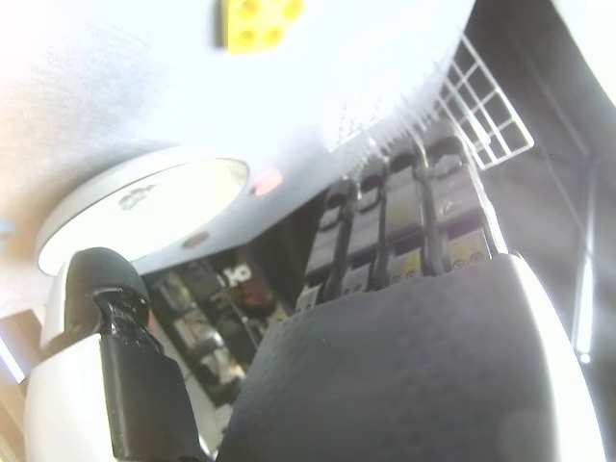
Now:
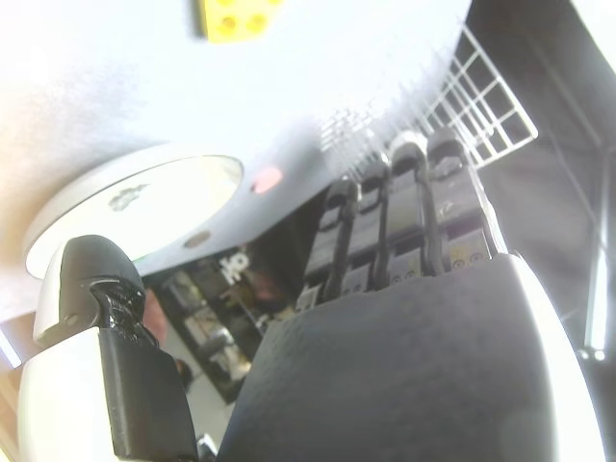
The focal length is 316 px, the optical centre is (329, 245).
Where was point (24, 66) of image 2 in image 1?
[57, 71]
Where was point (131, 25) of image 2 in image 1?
[158, 35]
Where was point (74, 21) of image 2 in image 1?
[108, 31]
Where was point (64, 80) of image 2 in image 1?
[91, 84]
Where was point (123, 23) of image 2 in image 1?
[151, 33]
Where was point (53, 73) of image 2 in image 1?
[82, 78]
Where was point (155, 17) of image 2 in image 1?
[180, 28]
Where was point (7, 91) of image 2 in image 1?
[38, 94]
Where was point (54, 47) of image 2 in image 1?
[86, 54]
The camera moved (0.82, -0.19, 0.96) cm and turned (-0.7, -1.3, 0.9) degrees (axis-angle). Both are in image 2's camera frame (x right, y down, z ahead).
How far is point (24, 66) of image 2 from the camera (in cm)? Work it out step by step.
Same point in image 1: (57, 71)
Lens distortion: too large to triangulate
Depth ≈ 11.4 cm
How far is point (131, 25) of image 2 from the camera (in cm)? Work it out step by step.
Same point in image 1: (158, 35)
Lens distortion: small
Without the rotation = (158, 35) rotated by (0.7, 1.3, -0.9) degrees = (163, 35)
Parallax in x = 163 - 131 = 32 px
Pixels from centre = 163 - 329 = -166 px
Depth = (focal length * move right - pixels from centre * move ahead) / parallax = (316 * 0.82 - (-166) * 0.96) / 32 = (259.12 - (-159.36)) / 32 = 418.48 / 32 = 13.1 cm
